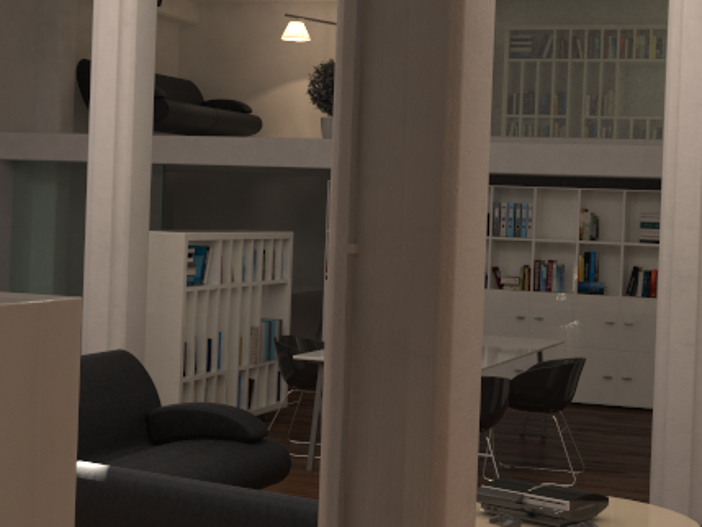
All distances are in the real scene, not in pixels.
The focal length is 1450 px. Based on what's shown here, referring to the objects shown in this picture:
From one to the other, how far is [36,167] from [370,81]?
50.3 ft

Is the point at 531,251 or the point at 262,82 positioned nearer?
the point at 531,251

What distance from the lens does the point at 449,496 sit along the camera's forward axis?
4.41 metres

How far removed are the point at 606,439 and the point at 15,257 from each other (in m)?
8.77

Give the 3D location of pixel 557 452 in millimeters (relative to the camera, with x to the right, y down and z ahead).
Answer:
(1898, 1736, 13340)

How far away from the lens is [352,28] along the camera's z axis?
4.42m

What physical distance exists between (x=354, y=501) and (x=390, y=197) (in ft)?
3.07

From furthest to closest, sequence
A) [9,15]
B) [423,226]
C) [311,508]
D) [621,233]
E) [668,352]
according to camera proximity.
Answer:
[9,15], [621,233], [668,352], [311,508], [423,226]

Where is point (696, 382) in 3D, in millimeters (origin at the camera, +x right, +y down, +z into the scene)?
(2468, 847, 10323)

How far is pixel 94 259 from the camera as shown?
12.0 m

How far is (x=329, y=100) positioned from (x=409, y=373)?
47.9 ft

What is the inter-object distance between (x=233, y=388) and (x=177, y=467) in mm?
5083

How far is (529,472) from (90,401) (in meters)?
4.35

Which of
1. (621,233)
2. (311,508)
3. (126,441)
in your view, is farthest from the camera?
(621,233)

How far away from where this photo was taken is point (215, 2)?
22.9 meters

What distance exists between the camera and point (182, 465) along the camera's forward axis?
8.86 m

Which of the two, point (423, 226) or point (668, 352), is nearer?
point (423, 226)

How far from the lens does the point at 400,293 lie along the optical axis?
4388mm

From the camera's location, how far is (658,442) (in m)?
10.4

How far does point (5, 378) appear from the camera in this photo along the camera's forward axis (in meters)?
3.72

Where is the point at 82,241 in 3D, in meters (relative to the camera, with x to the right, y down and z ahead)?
(-3.47, -0.29, 18.90)

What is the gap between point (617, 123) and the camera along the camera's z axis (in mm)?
17007

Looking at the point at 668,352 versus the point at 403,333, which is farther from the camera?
the point at 668,352
